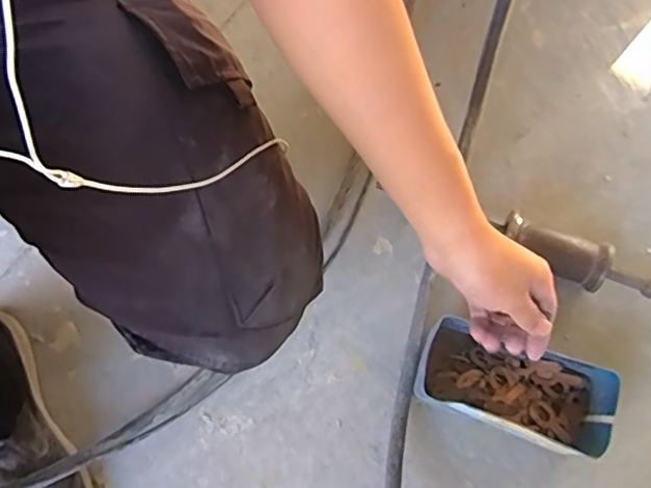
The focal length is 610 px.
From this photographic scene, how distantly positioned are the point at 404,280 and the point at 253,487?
0.847 ft

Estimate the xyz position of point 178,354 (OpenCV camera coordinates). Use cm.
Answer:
(-10.4, 7.8, 42.6)

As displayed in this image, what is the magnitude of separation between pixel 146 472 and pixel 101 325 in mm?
160

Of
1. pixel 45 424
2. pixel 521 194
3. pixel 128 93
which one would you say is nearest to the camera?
pixel 128 93

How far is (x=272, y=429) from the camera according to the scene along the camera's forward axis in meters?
0.615

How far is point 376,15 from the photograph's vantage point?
0.367 meters

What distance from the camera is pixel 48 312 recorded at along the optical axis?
64.8cm

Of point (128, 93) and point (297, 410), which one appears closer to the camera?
point (128, 93)

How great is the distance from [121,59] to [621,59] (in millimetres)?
579

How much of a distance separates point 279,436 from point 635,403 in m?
0.359

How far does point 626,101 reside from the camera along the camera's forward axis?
0.689 meters

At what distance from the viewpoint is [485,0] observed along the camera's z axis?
71.8 cm

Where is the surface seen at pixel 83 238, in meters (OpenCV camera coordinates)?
(-0.153, -0.004, 0.384)

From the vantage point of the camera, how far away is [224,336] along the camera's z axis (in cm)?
39.8

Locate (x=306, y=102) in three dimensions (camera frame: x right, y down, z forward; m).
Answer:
(-0.021, -0.162, 0.695)

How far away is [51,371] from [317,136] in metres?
0.379

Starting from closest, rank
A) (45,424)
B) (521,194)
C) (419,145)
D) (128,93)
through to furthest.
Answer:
(128,93)
(419,145)
(45,424)
(521,194)

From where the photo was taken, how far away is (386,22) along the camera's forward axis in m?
0.372

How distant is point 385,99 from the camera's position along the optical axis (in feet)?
1.293

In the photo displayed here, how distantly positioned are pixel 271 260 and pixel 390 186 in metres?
0.106

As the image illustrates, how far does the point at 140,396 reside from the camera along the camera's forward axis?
0.626 m

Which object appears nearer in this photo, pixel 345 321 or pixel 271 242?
pixel 271 242

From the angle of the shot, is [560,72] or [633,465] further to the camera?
[560,72]
